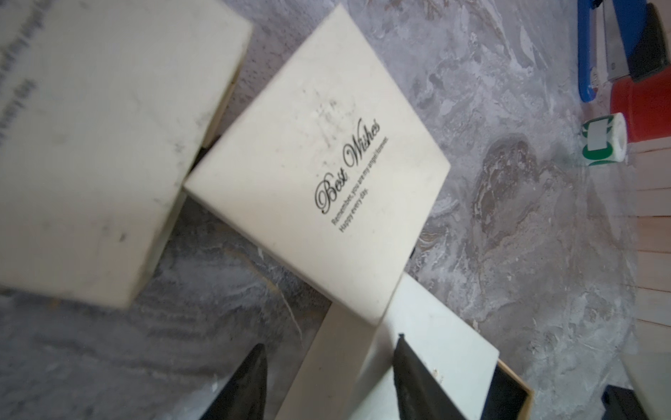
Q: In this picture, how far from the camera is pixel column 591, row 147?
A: 289 millimetres
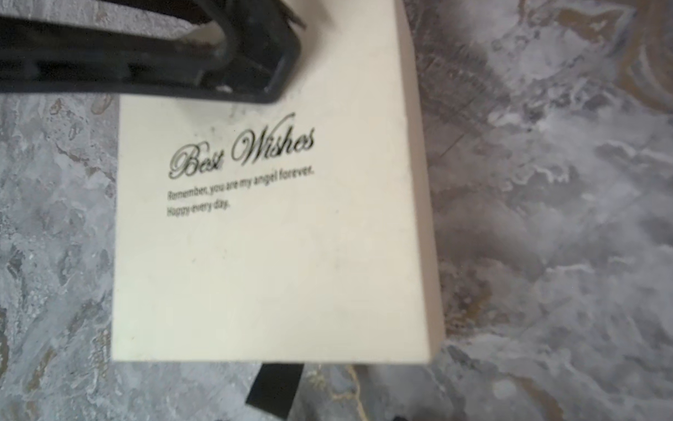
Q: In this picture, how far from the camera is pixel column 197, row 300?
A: 91 millimetres
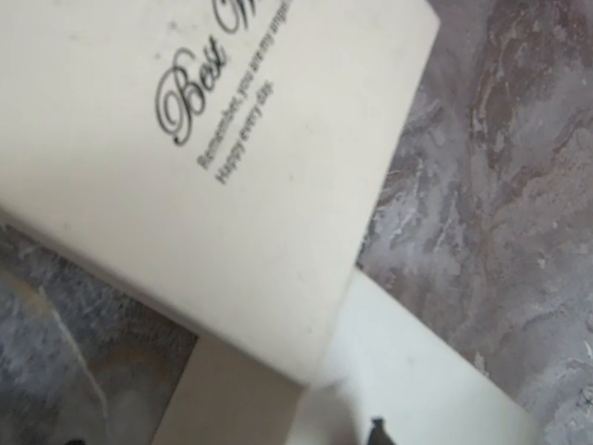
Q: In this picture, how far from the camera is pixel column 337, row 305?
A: 98 millimetres
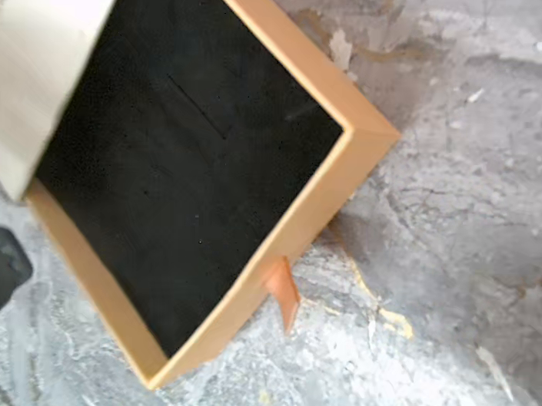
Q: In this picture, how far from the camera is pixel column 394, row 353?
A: 136 millimetres
